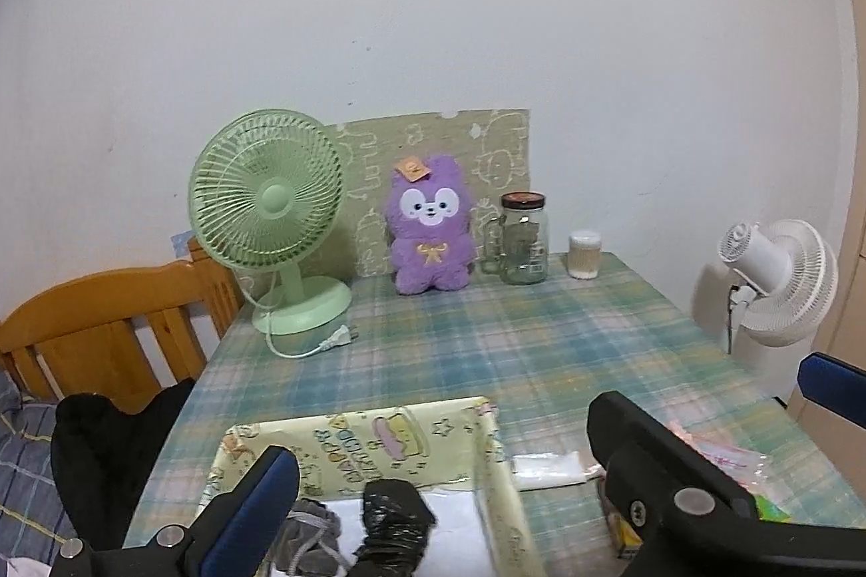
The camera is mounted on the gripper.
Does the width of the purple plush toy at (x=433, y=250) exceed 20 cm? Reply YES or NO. NO
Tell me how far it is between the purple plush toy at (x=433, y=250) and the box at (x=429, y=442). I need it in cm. around 39.4 cm
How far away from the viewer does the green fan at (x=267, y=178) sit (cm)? around 43.1 cm
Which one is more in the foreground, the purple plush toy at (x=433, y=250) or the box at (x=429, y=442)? the box
